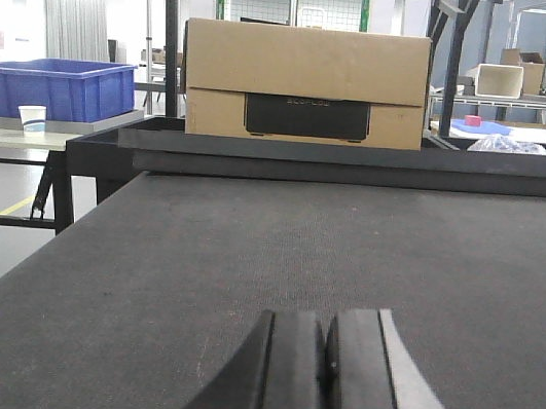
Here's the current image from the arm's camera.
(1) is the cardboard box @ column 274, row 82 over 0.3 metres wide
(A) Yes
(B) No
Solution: B
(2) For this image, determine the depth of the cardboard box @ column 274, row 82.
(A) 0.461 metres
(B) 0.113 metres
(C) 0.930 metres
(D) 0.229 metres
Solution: C
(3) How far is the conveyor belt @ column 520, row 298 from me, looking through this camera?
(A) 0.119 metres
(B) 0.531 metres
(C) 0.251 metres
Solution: B
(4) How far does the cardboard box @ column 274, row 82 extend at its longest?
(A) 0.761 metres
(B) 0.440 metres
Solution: B
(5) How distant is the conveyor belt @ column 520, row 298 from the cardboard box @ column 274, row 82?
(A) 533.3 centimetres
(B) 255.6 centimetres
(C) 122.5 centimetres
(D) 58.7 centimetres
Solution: D
